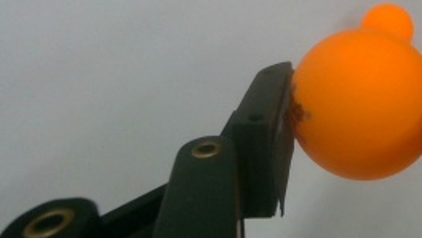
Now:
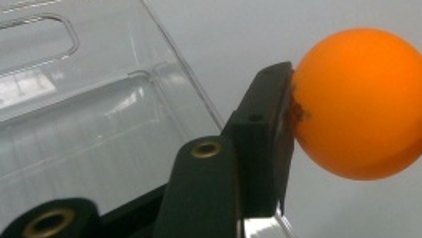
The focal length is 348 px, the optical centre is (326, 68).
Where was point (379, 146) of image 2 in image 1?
moved
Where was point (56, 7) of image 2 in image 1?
out of view
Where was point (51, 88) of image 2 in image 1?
out of view
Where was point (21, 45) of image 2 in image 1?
out of view
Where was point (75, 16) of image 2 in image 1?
out of view
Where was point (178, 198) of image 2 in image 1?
on the gripper
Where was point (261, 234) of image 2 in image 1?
out of view
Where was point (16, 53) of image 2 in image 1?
out of view
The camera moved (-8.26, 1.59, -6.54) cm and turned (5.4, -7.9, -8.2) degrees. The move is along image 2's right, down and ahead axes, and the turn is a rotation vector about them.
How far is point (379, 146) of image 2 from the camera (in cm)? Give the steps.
Same point in image 1: it moved, so can't triangulate
Estimated depth ≈ 7.1 cm
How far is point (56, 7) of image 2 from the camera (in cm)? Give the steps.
Same point in image 1: out of view, so can't triangulate
Estimated depth ≈ 17.5 cm
